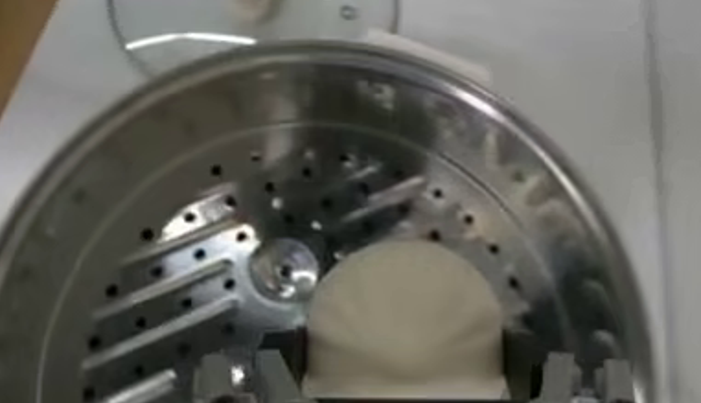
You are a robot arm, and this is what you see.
What's the depth of pixel [565, 341] in this frame? In cm, please. Answer: Around 32.6 cm
In this picture, how far from the camera is the steamer near [56, 319]? In cm, please. Answer: Around 31.2 cm
depth of pixel [359, 70]
In cm, please. Answer: Around 32.9 cm
Depth estimate for pixel [276, 63], please. In cm, please. Answer: Around 32.0 cm
Is pixel [103, 232] or pixel [346, 346] the nearer one? Answer: Pixel [346, 346]
Need depth of pixel [602, 11] from the camera. In cm, please. Answer: Around 64.7 cm
Camera distance of pixel [172, 4]? In cm, please. Answer: Around 58.8 cm
